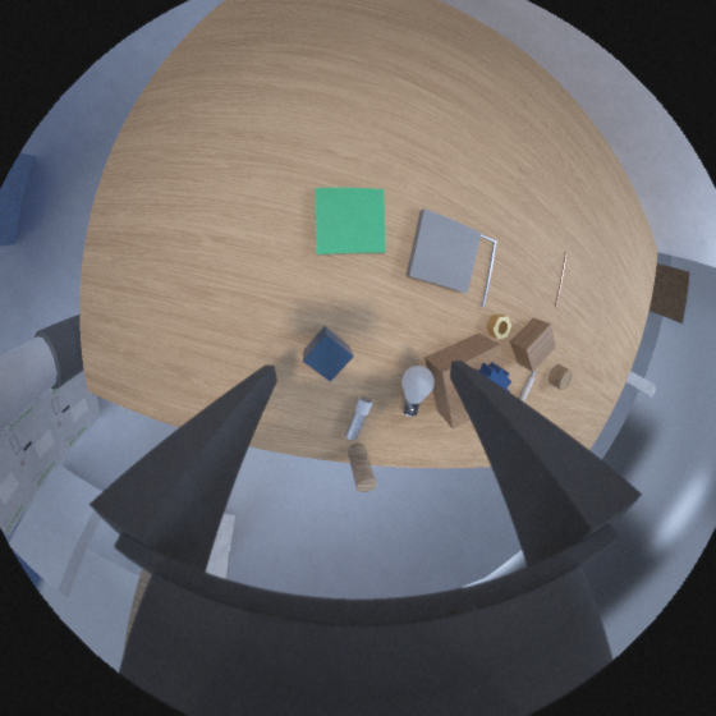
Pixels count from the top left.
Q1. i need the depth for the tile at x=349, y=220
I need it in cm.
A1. roughly 18.6 centimetres

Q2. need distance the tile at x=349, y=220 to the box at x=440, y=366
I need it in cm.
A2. roughly 15.7 centimetres

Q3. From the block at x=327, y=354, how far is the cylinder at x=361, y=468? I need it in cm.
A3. roughly 12.8 centimetres

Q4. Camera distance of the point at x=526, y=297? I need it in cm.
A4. roughly 25.3 centimetres

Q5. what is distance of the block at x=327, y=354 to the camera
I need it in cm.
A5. roughly 20.1 centimetres

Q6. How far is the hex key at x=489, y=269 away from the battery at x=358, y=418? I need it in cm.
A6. roughly 21.5 centimetres

